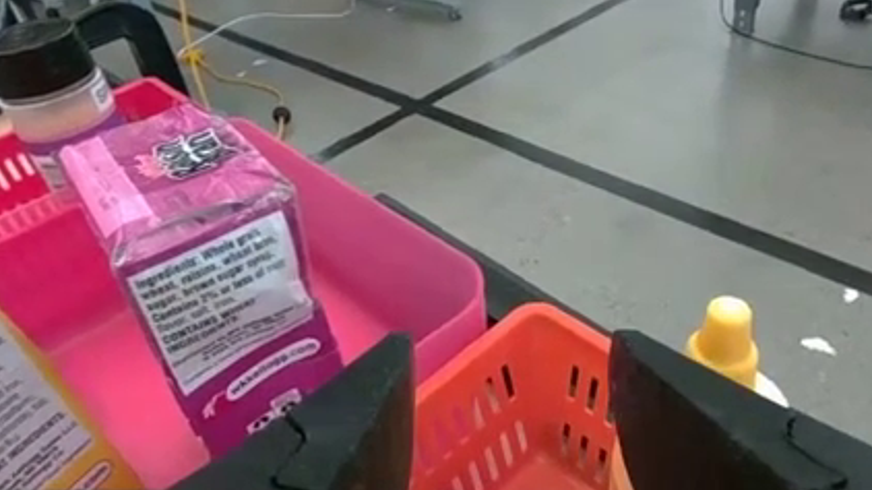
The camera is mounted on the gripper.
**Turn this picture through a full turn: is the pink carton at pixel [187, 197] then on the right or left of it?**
left

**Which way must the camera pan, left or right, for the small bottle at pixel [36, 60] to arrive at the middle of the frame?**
left

